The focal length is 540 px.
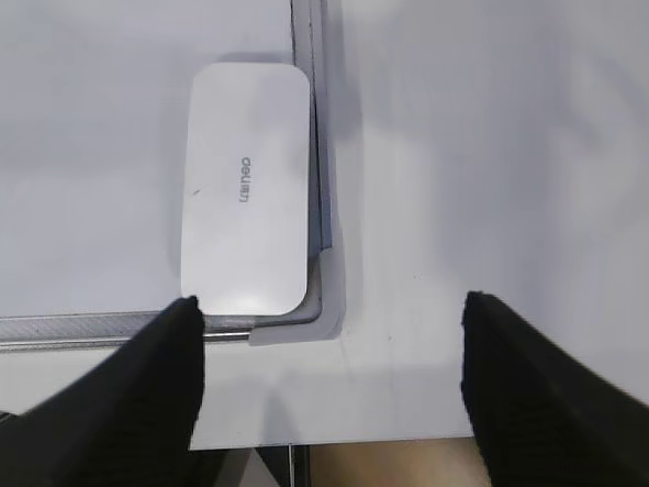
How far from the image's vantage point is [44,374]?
0.895 ft

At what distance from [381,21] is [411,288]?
0.15 m

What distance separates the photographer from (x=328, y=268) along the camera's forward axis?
273 mm

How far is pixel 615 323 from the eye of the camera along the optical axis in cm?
28.5

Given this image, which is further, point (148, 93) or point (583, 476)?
point (148, 93)

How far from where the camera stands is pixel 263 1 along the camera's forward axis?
293 mm

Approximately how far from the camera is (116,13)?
0.29m

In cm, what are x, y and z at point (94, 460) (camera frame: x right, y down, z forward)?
(-2.8, 2.7, 6.9)

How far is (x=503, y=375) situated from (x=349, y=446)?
0.20 m

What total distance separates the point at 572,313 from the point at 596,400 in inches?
8.90

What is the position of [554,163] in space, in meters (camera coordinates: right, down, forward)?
(0.125, -0.044, 0.291)

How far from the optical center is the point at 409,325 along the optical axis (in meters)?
0.28

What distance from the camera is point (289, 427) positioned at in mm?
276

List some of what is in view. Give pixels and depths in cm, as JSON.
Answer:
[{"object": "white eraser", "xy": [245, 189], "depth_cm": 26.0}]

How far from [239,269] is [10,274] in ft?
0.40

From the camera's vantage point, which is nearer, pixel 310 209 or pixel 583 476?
pixel 583 476

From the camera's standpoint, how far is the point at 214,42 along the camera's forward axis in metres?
0.29
